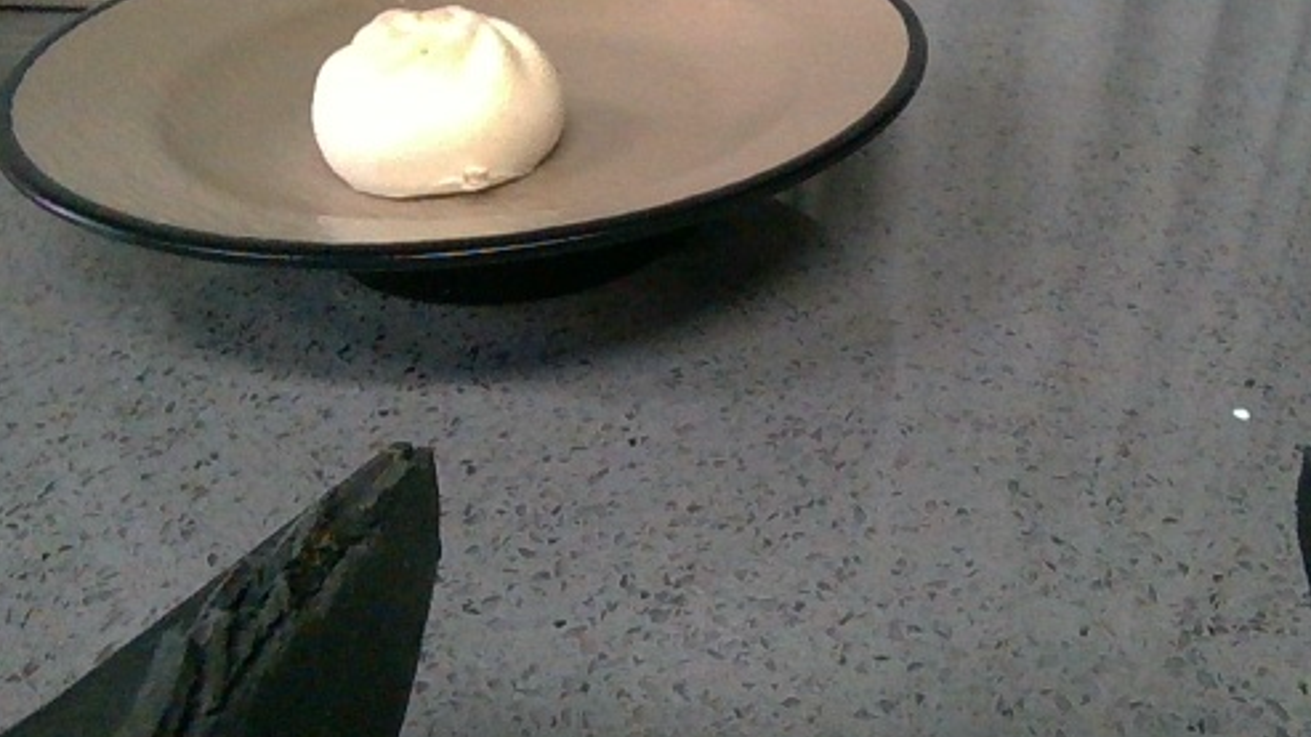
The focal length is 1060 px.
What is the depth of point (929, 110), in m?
0.360
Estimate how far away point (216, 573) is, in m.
0.183
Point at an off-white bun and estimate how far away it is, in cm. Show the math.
Pixel: (442, 99)
Opposite edges: (311, 107), (561, 94)
Size in the image = √((561 − 311)² + (107 − 94)²) = 250 px
Physical size ≈ 5.7 cm
Depth = focal length × physical size / size in the image = 1060 × 5.7 / 250 = 24.2 cm
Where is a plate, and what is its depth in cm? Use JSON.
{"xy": [724, 59], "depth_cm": 31.6}
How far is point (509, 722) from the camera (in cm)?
15.9
